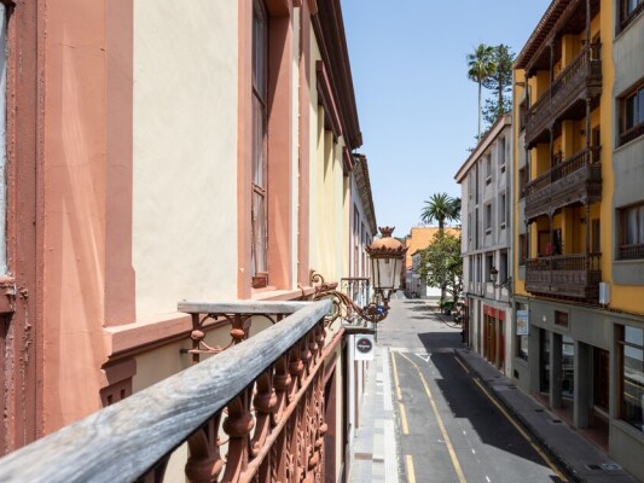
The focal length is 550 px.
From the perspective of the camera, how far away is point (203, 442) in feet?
4.58

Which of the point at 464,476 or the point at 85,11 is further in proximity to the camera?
the point at 464,476

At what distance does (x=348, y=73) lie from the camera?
13903mm

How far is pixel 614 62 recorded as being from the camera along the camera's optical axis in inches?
623

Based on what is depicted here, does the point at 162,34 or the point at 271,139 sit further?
the point at 271,139

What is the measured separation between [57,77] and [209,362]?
4.81 feet

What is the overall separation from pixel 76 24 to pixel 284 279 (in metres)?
4.67

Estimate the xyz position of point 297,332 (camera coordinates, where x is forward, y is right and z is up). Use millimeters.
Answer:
(2534, -110, -418)

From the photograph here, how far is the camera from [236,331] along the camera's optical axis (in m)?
3.58

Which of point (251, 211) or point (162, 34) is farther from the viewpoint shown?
point (251, 211)

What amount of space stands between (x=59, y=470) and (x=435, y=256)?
57.1 metres

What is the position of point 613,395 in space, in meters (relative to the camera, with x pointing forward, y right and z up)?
(15.71, 8.38, -4.43)

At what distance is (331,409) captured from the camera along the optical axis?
1114 cm

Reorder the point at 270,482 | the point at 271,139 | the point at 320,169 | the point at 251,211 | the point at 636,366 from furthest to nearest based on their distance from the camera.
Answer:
the point at 636,366
the point at 320,169
the point at 271,139
the point at 251,211
the point at 270,482

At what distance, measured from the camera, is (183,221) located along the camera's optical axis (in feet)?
11.4

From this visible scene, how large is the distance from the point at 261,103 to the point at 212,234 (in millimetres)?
2981

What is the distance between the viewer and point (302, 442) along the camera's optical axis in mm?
3132

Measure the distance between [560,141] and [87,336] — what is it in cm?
2237

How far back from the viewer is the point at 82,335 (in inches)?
89.0

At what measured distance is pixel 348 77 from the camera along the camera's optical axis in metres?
14.2

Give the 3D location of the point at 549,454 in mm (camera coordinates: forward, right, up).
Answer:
(16408, 6808, -6391)

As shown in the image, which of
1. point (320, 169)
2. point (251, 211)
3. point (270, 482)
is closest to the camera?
point (270, 482)

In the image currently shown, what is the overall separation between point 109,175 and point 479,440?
17.8 m
